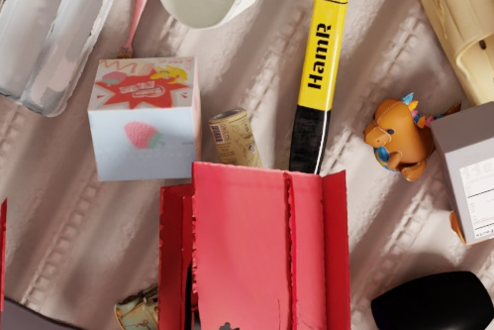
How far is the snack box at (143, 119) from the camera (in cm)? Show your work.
Edges: (143, 57), (143, 180)
Real size ~ 11.2 cm
Size in pixels = 180 - 57 = 123 px
Focal length ~ 910 px
Distance = focal length * real size / size in pixels = 910 * 11.2 / 123 = 82.9 cm
